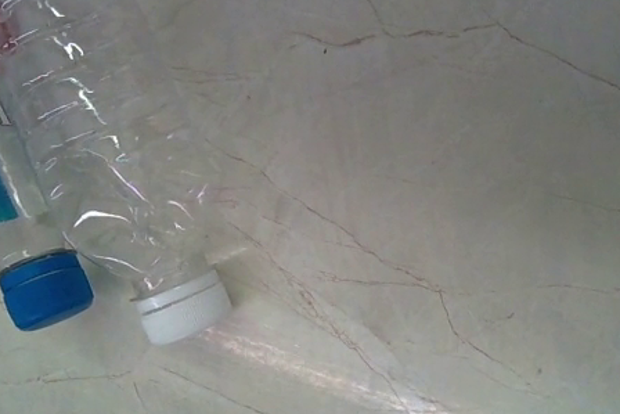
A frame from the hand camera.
Reply with right or left: which side of the blue cap seen at (43, 291) is the white cap seen at (184, 309) on in the image?
right

Is the 7 mm opening of the gripper wide enough for the white cap seen at (184, 309)? Yes or no?
no

